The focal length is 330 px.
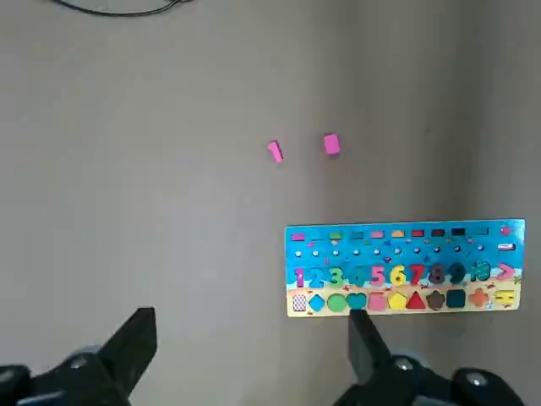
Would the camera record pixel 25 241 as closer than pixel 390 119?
No

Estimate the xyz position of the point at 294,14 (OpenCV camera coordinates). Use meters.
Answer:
(0.040, -0.337, 0.569)

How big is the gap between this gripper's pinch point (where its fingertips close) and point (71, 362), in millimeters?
79

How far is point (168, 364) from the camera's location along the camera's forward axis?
26.07 inches

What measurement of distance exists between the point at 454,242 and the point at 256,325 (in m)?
0.41

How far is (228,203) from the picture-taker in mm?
615

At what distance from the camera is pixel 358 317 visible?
12.7 centimetres

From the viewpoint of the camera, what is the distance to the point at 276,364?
65.9cm

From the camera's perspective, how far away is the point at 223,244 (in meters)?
0.63

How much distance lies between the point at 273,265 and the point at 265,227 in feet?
0.24

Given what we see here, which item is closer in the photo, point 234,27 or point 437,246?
point 234,27

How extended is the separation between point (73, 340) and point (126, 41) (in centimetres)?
58.6

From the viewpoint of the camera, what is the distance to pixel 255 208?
0.62 metres

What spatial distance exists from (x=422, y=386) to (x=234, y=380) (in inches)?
26.05

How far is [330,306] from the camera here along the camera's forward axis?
63.3cm

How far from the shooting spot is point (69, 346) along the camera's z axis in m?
0.66

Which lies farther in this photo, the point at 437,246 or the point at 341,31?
the point at 437,246

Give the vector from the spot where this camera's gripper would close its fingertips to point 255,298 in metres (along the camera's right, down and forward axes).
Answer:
(-0.023, 0.126, 0.484)

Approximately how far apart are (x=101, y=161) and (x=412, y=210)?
58.8 cm

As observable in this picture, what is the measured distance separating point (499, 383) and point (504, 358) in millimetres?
740

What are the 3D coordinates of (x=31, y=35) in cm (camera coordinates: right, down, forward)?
(-42.7, -30.7, 57.9)

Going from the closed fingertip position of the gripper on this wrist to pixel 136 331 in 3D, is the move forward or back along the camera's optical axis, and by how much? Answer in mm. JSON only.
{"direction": "back", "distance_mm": 36}

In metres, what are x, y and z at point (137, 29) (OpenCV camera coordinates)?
(-0.238, -0.316, 0.575)

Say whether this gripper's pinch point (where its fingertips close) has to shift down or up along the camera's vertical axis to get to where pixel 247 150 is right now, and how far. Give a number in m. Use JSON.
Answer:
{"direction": "up", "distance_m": 0.156}

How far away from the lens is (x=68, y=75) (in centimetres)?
58.7
